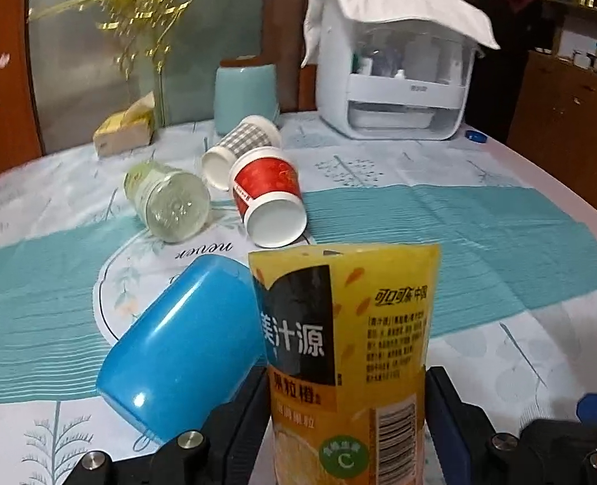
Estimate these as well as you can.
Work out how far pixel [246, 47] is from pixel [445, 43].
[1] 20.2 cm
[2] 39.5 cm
[2]
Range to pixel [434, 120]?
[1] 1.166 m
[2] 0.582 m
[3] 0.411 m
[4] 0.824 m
[2]
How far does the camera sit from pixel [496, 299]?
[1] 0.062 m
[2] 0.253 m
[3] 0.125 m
[2]
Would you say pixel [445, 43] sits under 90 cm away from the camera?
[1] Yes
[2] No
[1]
